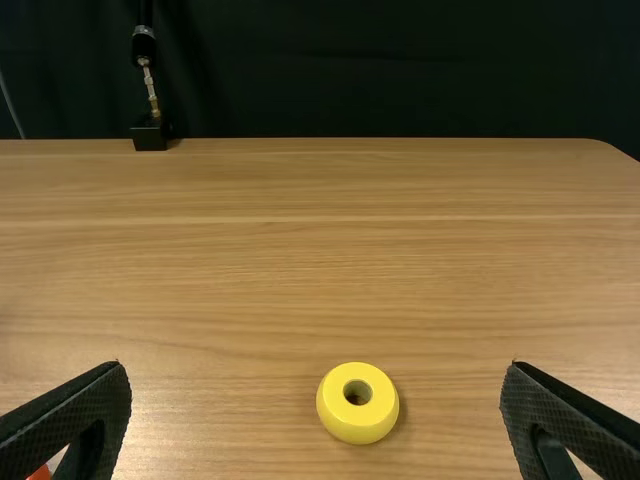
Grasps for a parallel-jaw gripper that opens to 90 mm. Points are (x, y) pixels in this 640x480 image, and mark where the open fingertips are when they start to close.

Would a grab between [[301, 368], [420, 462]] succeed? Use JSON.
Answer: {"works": true}

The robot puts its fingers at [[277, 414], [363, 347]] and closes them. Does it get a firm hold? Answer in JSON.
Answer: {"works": false, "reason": "slips"}

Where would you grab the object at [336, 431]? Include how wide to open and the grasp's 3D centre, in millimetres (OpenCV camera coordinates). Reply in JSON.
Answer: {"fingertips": [[299, 400], [415, 421]], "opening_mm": 71, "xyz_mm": [26, 103, 235]}

